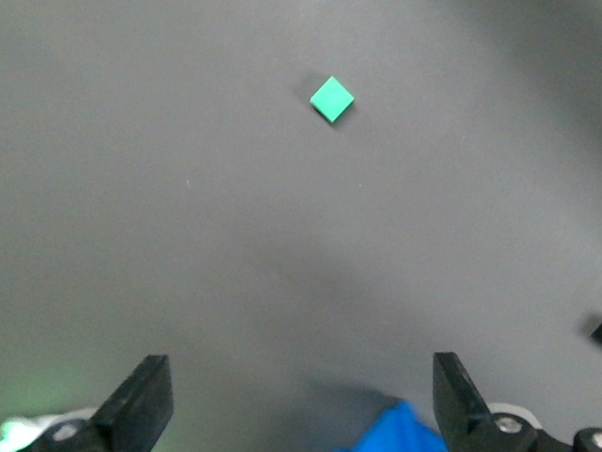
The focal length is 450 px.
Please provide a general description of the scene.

The photo shows a largely empty grey surface with a small green block in its upper part. Two black gripper fingers extend into view from the lower corners, and a blue object is partly visible between them at the bottom edge. A dark object is also partly visible at the right edge.

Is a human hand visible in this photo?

No, there is no human hand visible in the photo.

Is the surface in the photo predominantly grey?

Yes, the surface is predominantly grey.

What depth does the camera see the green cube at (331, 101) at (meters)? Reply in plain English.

Approximately 0.515 m.

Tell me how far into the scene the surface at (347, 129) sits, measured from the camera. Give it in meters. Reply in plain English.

Maybe 0.532 m.

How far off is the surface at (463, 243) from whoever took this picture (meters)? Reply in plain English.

I'd estimate 0.555 m.

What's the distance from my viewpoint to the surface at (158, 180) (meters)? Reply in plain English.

I'd say 0.567 m.

